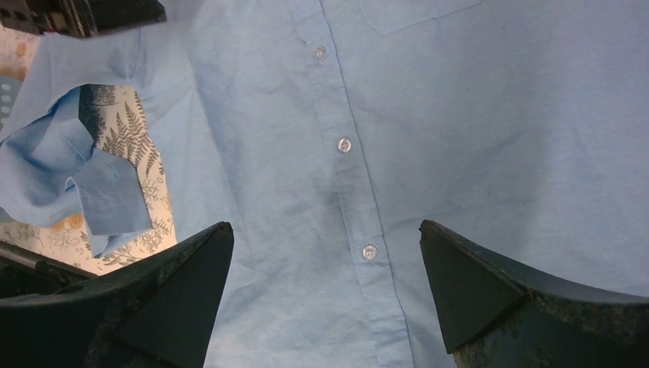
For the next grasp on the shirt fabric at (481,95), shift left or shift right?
right
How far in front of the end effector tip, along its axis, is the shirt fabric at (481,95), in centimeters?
approximately 12.7 centimeters
